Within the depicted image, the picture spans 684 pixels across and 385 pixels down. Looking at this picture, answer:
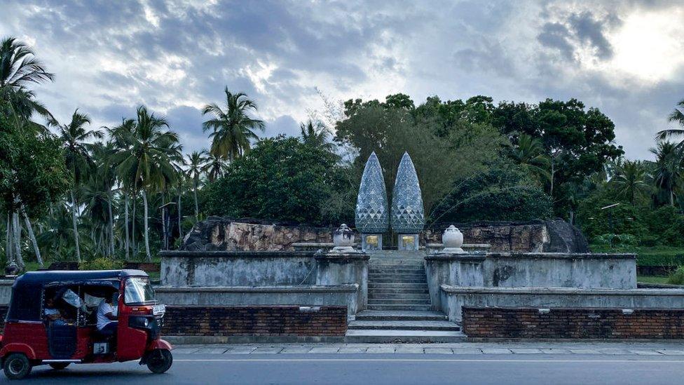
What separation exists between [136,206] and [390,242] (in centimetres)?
4325

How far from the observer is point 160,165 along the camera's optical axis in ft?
164

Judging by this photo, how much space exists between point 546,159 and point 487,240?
2266cm

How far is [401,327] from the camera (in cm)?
1788

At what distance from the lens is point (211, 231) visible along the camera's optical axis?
33.3 meters

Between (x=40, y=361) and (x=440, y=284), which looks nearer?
(x=40, y=361)

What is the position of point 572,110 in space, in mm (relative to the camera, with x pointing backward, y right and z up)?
(-58000, 18563, 6611)

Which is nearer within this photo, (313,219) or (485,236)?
(485,236)

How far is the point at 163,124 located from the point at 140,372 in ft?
147

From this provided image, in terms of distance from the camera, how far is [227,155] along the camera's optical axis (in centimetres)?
5738

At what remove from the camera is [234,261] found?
84.6 ft

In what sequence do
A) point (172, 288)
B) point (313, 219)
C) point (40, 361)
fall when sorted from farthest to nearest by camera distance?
point (313, 219) → point (172, 288) → point (40, 361)

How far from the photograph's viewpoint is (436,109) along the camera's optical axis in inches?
1916

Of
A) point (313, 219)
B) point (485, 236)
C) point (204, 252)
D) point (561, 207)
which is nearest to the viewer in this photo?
point (204, 252)

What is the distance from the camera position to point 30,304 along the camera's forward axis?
463 inches

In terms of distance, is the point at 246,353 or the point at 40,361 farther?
the point at 246,353

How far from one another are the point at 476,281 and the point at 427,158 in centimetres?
1838

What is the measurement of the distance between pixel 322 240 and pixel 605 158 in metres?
31.1

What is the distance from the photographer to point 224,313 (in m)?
16.8

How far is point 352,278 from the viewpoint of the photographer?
2202 cm

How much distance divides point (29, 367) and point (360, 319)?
9.68 m

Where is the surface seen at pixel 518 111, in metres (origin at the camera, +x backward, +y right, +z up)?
(-58.25, 14.33, 6.53)

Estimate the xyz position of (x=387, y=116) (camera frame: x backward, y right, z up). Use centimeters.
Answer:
(-4241, 271, 450)
